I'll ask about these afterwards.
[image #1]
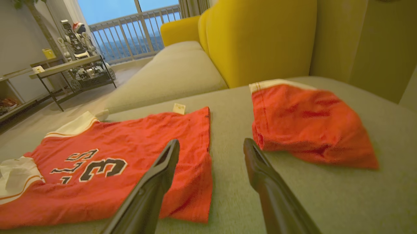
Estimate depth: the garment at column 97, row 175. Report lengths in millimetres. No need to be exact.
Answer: Approximately 251 mm
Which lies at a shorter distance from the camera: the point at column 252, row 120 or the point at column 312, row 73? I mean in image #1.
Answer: The point at column 252, row 120
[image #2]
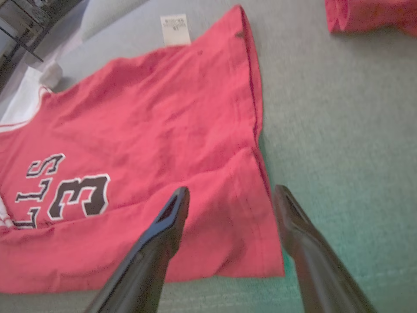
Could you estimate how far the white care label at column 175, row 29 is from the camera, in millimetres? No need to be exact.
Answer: Approximately 239 mm
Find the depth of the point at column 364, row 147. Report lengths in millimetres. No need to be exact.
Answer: Approximately 126 mm
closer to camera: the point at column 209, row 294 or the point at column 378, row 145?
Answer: The point at column 378, row 145
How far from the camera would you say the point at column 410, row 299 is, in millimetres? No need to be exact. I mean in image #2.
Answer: Approximately 97 mm
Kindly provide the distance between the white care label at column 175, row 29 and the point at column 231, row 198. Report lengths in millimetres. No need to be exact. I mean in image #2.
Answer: Approximately 198 mm
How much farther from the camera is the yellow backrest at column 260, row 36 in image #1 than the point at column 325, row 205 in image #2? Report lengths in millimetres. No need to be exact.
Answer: 416 mm
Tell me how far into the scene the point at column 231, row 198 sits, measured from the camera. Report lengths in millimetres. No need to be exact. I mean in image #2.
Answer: Approximately 132 mm
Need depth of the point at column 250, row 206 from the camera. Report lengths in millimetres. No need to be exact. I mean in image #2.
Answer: Approximately 131 mm
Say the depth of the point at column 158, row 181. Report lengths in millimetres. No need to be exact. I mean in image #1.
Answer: Approximately 80 mm
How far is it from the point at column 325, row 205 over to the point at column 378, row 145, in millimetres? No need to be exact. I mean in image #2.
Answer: Approximately 49 mm
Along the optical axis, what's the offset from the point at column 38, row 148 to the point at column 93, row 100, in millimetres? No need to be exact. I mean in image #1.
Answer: Approximately 1662 mm
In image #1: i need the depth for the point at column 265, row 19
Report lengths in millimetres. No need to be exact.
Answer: Approximately 518 mm
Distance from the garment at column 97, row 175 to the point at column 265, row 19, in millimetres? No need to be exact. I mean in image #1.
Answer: Approximately 625 mm
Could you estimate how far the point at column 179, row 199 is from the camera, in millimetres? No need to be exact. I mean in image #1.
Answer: Approximately 182 mm
